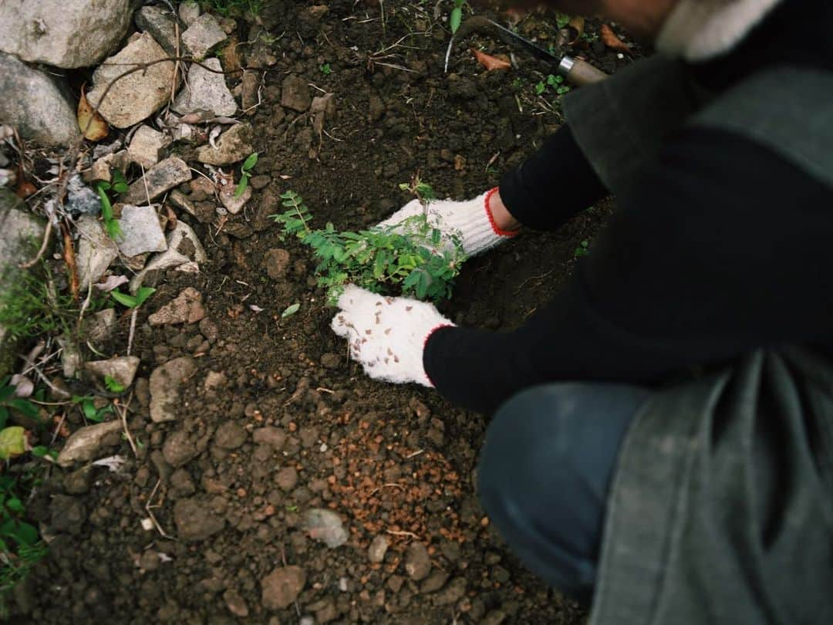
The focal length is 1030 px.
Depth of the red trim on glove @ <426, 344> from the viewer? 120.2 cm.
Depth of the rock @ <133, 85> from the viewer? 131.7 cm.
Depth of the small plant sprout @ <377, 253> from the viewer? 123.1 cm.
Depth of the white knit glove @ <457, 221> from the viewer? 127.6 cm.
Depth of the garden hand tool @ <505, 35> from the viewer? 139.7 cm.
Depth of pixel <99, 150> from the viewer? 131.1 cm.
